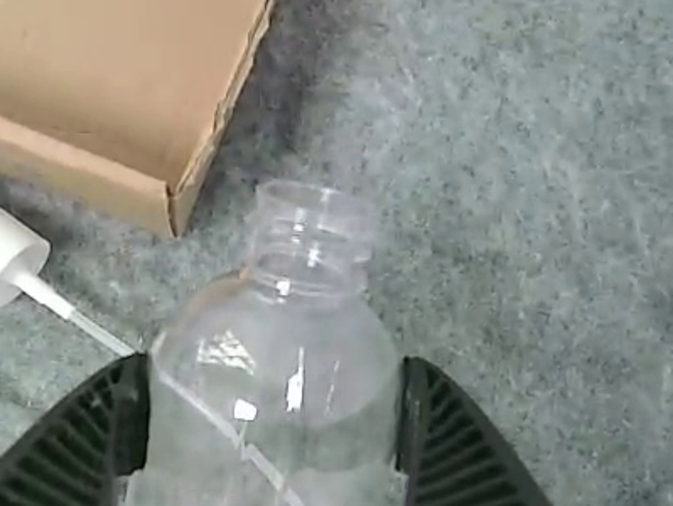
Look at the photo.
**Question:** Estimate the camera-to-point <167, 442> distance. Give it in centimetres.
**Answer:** approx. 13.0 cm

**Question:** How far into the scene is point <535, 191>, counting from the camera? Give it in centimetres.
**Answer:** approx. 22.8 cm

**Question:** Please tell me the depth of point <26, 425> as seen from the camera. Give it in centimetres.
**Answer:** approx. 19.6 cm

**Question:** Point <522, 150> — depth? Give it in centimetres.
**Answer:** approx. 22.9 cm

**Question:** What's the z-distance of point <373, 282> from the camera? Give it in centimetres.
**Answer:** approx. 21.6 cm

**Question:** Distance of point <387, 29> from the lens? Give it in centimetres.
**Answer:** approx. 23.0 cm

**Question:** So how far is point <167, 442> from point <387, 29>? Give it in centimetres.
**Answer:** approx. 14.8 cm

